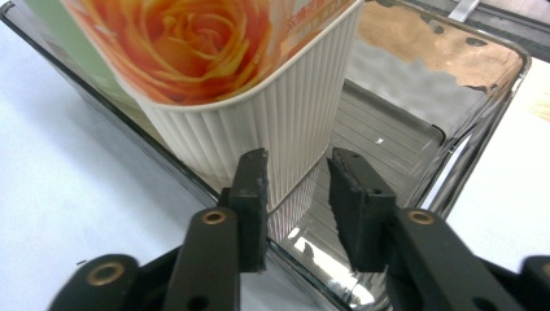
**Question:** distance from camera to the cream rose-printed bottle at (260, 109), in millimetres? Digits only.
**Answer:** 81

**Question:** Guess how far the spot at (546, 123) is from the lens. Give it in millimetres. Digits only.
**Answer:** 206

**Question:** How far into the scene is the spot at (57, 188), counting from the camera, in millimetres? Digits only.
**Answer:** 196

**Question:** Say which is nearer to the lens: the spot at (446, 202) or the spot at (536, 131).
**Answer:** spot at (446, 202)

**Question:** How far into the scene is the spot at (53, 174), counting from the camera, in millimetres? Digits only.
**Answer:** 201

